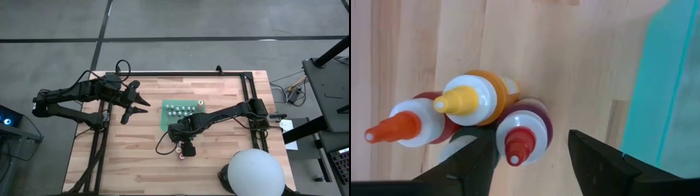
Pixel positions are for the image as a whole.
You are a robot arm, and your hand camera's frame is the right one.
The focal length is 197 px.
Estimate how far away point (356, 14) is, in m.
0.207
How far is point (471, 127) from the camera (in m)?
0.122
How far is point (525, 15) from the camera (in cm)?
18.6
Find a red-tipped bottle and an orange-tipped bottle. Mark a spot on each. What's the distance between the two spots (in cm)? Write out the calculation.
Red-tipped bottle: pixel (521, 135), depth ≈ 9.3 cm
Orange-tipped bottle: pixel (410, 127), depth ≈ 10.0 cm
Difference in the image plane ≈ 5.7 cm
Depth difference = 10.0 - 9.3 = 0.7 cm
Total distance = √(difference in the image plane² + depth difference²) = √(5.7² + 0.7²) = 5.7 cm
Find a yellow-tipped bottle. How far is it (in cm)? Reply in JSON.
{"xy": [477, 98], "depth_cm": 9.9}
